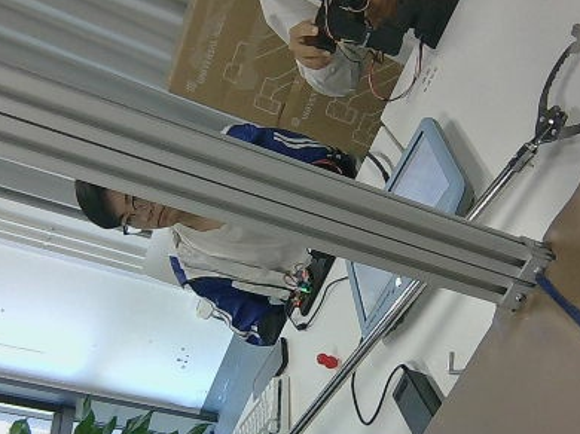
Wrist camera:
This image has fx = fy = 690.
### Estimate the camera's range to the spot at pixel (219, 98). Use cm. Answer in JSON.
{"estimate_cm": 298.5}

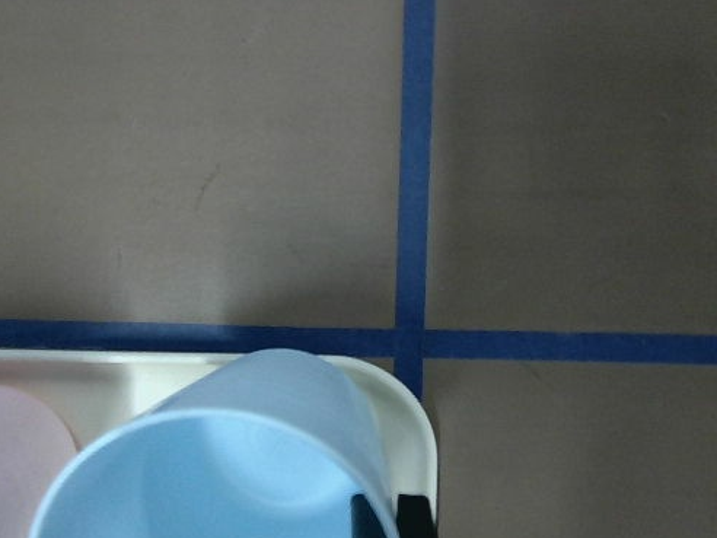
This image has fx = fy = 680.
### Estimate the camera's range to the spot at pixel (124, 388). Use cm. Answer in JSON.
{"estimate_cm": 23.0}

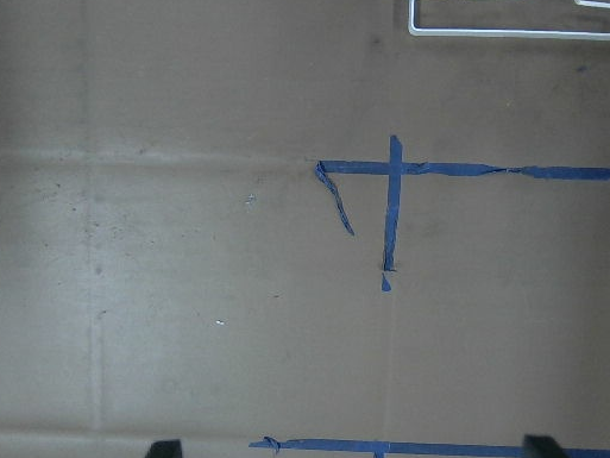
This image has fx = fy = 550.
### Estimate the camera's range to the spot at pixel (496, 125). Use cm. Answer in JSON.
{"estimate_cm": 44.8}

